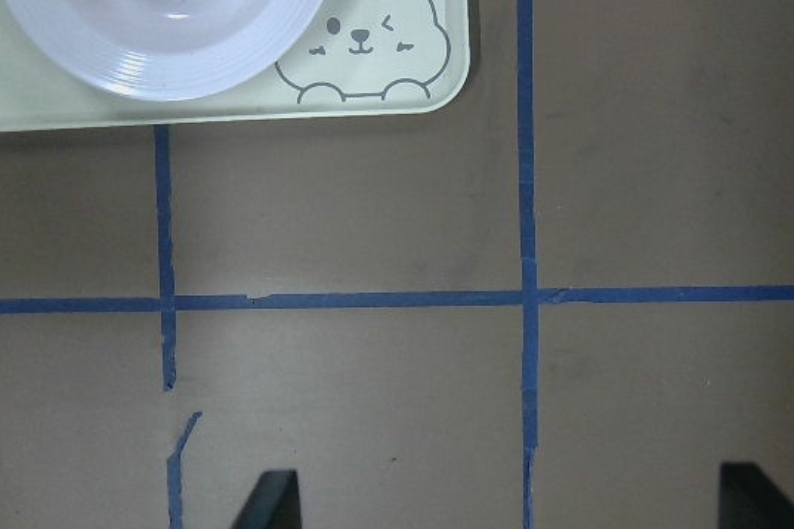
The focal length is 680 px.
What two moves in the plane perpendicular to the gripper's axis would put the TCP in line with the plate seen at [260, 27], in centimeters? Left: 14.0 cm / up: 16.6 cm
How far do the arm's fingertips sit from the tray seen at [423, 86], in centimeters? 33.1 cm
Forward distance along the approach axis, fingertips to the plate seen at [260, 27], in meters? 0.306 m
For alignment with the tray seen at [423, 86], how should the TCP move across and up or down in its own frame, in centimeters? Left: 3.3 cm / up: 12.8 cm
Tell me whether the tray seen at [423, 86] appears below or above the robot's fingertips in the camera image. Above
